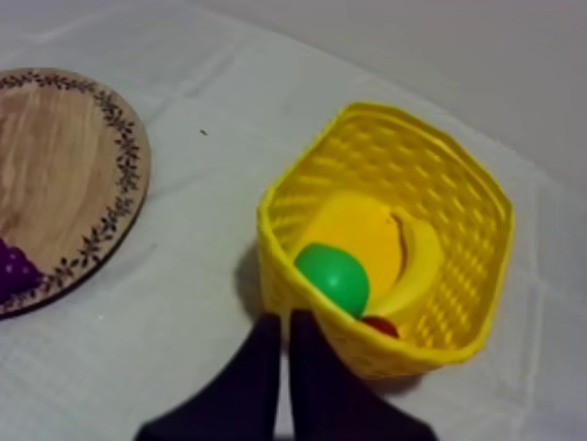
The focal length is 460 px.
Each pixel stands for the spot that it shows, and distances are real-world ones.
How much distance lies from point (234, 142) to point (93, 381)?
27.1 centimetres

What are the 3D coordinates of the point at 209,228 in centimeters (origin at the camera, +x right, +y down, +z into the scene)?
(-7.3, 0.7, 38.9)

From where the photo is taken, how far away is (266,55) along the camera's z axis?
1.840 ft

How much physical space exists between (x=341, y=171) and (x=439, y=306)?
0.499 feet

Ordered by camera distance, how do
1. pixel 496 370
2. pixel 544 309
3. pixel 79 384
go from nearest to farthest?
1. pixel 79 384
2. pixel 496 370
3. pixel 544 309

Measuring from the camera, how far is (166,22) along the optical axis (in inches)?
21.94

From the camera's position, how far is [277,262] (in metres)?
0.269

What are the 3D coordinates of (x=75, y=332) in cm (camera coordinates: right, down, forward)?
(-16.2, 8.3, 30.4)

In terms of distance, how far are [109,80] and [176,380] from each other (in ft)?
1.117

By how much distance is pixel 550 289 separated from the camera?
449 mm

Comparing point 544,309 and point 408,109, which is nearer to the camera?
point 544,309

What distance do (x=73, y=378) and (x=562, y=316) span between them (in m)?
0.477

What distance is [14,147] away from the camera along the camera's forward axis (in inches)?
14.98

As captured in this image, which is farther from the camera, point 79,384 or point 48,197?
point 48,197

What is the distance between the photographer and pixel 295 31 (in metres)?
0.591

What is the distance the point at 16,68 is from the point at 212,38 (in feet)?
0.835

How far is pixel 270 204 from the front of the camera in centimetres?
28.7

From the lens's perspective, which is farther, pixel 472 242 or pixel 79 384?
pixel 472 242

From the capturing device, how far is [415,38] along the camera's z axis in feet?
1.780

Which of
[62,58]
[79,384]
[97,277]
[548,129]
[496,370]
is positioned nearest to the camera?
[79,384]

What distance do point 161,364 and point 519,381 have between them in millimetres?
319

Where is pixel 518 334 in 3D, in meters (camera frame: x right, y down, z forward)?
(0.223, 0.114, 0.403)

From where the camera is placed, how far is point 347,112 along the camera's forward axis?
0.368 metres
